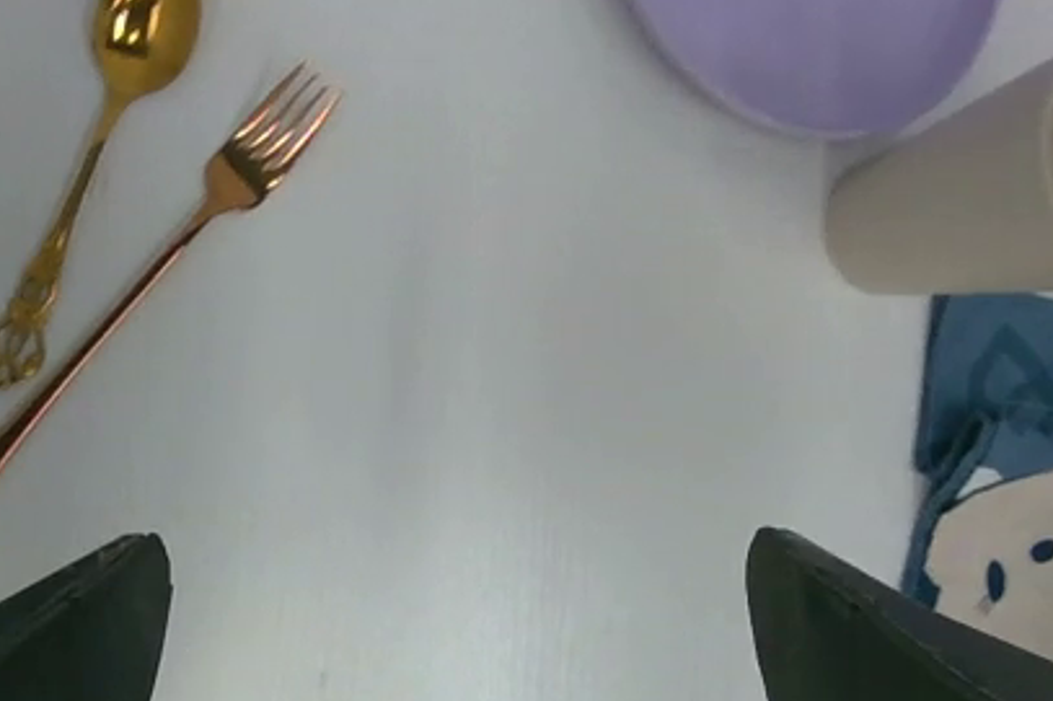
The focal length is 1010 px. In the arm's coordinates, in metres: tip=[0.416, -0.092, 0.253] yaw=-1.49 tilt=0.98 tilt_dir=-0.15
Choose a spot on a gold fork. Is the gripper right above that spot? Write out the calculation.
Gold fork: at (260, 156)
Going straight down, the gripper lands at: (257, 519)
Offset right in the image ≈ -0.001 m
Offset up in the image ≈ 0.132 m
Image right, in the arm's axes = (cos(yaw), sin(yaw)) = (cos(-1.49), sin(-1.49)) = (0.081, -0.997)
Image up, in the arm's axes = (-sin(yaw), cos(yaw)) = (0.997, 0.081)
Move = offset right × image right + offset up × image up = -0.001 × (0.081, -0.997) + 0.132 × (0.997, 0.081) = (0.132, 0.012) m
Target = tip + move = (0.416, -0.092) + (0.132, 0.012) = (0.548, -0.080) m
Length of the move = √(0.132² + 0.012²) = 0.133 m
Lined up (within 0.02 m)? 0.133 ≥ 0.02, so no
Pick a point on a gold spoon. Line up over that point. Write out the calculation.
Gold spoon: at (143, 32)
Going straight down, the gripper lands at: (257, 519)
Offset right in the image ≈ -0.044 m
Offset up in the image ≈ 0.162 m
Image right, in the arm's axes = (cos(yaw), sin(yaw)) = (cos(-1.49), sin(-1.49)) = (0.081, -0.997)
Image up, in the arm's axes = (-sin(yaw), cos(yaw)) = (0.997, 0.081)
Move = offset right × image right + offset up × image up = -0.044 × (0.081, -0.997) + 0.162 × (0.997, 0.081) = (0.158, 0.057) m
Target = tip + move = (0.416, -0.092) + (0.158, 0.057) = (0.574, -0.035) m
Length of the move = √(0.158² + 0.057²) = 0.168 m
Already lined up (within 0.02 m)? 0.168 ≥ 0.02, so no
